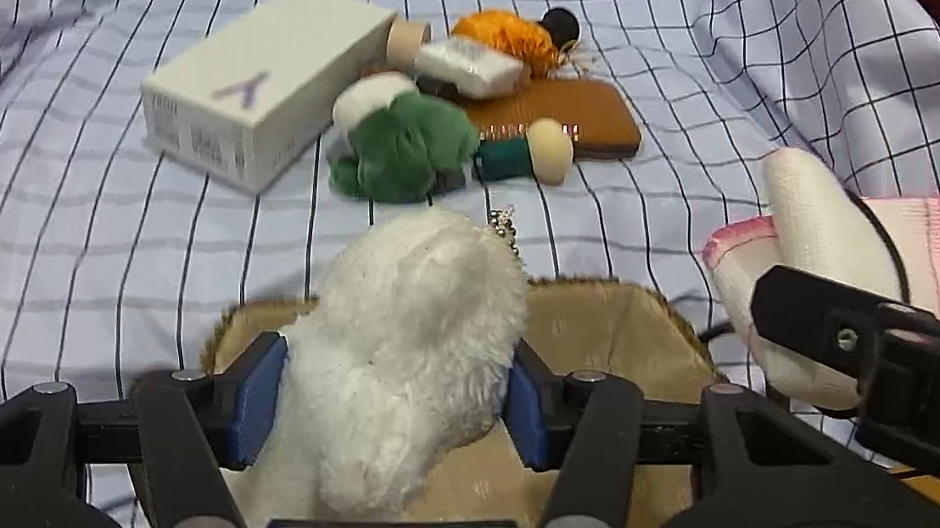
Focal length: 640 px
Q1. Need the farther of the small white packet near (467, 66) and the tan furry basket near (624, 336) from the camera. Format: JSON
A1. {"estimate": "small white packet"}

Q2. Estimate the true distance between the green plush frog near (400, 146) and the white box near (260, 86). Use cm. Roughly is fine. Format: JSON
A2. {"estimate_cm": 9}

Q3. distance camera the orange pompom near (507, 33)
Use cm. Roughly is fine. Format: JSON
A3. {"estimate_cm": 44}

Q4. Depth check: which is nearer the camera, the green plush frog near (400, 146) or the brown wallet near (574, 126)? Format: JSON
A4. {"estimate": "green plush frog"}

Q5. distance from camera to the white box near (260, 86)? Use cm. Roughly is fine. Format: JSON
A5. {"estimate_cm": 37}

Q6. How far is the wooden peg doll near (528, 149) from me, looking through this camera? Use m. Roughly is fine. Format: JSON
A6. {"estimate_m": 0.39}

